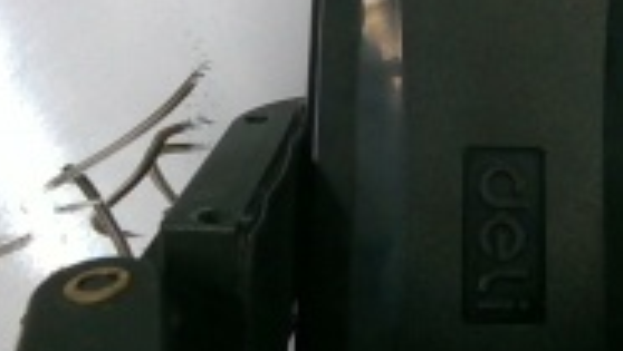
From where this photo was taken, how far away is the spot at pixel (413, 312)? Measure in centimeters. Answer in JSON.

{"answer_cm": 7.8}

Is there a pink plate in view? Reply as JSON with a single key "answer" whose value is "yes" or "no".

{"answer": "no"}

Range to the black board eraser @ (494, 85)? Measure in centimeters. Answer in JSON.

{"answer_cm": 7.9}

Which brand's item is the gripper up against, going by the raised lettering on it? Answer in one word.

Deli

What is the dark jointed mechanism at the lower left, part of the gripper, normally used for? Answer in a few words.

Grasping and holding objects

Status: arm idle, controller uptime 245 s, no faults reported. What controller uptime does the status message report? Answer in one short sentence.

The controller uptime is 245 s.

